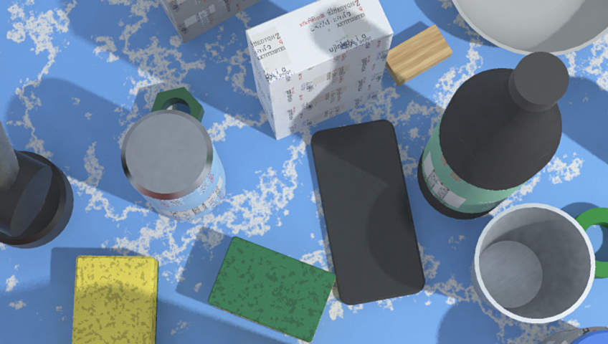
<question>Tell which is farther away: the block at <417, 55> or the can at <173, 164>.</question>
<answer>The block.</answer>
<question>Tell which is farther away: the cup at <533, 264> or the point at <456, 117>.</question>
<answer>The cup at <533, 264>.</answer>
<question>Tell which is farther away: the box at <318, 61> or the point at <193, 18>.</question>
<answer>The point at <193, 18>.</answer>
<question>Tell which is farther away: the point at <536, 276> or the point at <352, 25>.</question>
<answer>The point at <536, 276>.</answer>
